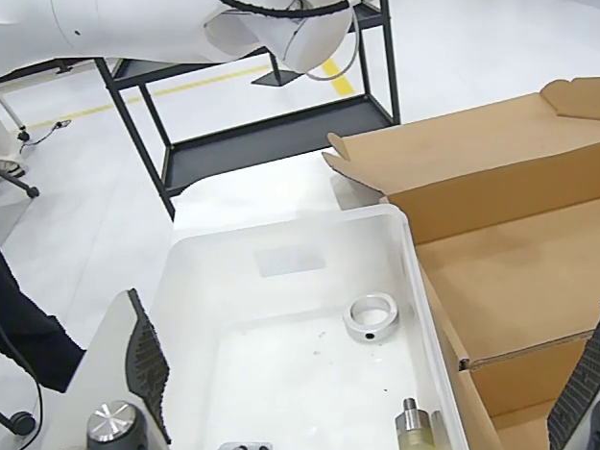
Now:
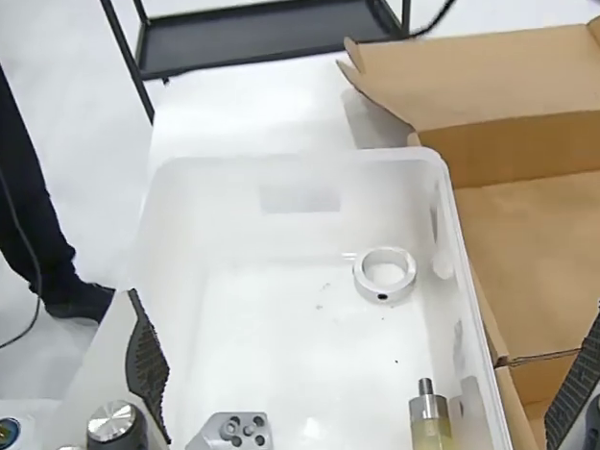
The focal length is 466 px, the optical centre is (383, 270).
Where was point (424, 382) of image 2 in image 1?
[408, 401]
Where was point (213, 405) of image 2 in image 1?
[224, 438]
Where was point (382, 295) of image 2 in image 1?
[369, 334]
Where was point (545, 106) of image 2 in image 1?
[499, 159]
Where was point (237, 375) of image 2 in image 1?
[246, 417]
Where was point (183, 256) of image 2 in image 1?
[197, 319]
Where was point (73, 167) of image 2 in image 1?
[110, 282]
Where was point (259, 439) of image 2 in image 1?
out of view
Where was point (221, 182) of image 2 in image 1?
[224, 253]
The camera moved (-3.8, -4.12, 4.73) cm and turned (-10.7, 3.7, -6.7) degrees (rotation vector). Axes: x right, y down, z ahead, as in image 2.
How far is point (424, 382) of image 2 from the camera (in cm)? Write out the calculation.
In image 1: (408, 401)
Lens distortion: small
With the camera's turn undone = (408, 401) rotated by (10.7, -3.7, 6.7) degrees = (368, 311)
Parallax in y = 311 - 382 = -71 px
Pixels from centre = 311 - 270 = 41 px
Depth = (focal length * move down - pixels from centre * move ahead) / parallax = (466 * (-4.12) - 41 * 4.73) / (-71) = (-1919.92 - 193.93) / (-71) = -2113.85 / (-71) = 29.8 cm
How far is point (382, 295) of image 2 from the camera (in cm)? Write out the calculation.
In image 1: (369, 334)
Lens distortion: small
With the camera's turn undone = (369, 334) rotated by (10.7, -3.7, 6.7) degrees = (337, 243)
Parallax in y = 243 - 295 = -52 px
Pixels from centre = 243 - 270 = -27 px
Depth = (focal length * move down - pixels from centre * move ahead) / parallax = (466 * (-4.12) - (-27) * 4.73) / (-52) = (-1919.92 - (-127.71)) / (-52) = -1792.21 / (-52) = 34.5 cm
